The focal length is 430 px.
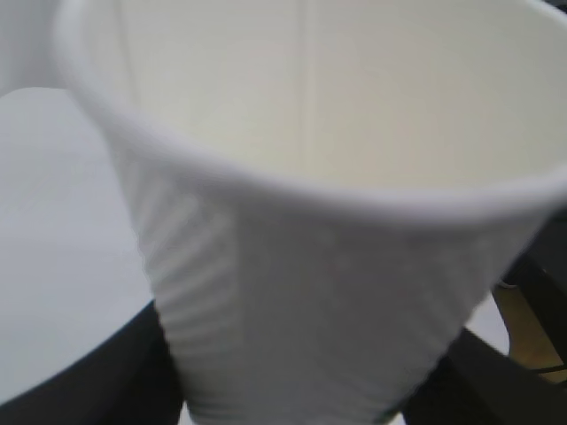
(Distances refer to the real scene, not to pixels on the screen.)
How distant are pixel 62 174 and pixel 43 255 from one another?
120 mm

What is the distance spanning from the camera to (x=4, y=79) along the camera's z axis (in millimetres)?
523

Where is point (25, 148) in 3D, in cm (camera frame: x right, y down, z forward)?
(-28.2, -5.4, 48.0)

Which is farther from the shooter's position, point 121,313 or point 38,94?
point 38,94

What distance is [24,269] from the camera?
0.334 m

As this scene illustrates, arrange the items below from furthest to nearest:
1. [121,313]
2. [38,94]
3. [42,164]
[38,94], [42,164], [121,313]

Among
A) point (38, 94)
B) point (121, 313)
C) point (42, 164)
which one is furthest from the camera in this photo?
point (38, 94)

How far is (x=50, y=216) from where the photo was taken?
1.267 ft

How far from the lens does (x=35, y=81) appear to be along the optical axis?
0.530 meters

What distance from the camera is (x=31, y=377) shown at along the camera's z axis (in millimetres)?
262

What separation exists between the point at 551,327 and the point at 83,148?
0.467 metres

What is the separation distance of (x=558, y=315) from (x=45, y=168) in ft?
1.524

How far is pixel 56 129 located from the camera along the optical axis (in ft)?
1.701

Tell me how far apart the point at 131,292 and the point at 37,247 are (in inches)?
3.89

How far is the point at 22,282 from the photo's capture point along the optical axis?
0.323 metres

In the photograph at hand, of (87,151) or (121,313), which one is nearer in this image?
(121,313)

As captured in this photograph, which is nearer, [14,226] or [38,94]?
[14,226]

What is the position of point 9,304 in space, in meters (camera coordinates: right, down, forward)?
(-0.191, 0.074, 0.306)

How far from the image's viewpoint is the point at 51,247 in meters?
0.356

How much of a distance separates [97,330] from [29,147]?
284 millimetres

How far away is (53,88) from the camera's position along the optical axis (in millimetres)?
609

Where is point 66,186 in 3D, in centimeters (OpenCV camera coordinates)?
(-21.0, -1.1, 42.5)

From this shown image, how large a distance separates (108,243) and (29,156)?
18.1cm
